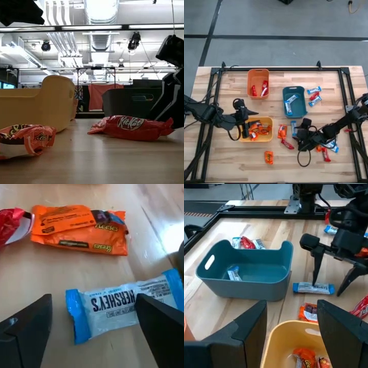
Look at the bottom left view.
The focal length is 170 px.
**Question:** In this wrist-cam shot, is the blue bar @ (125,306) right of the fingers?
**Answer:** yes

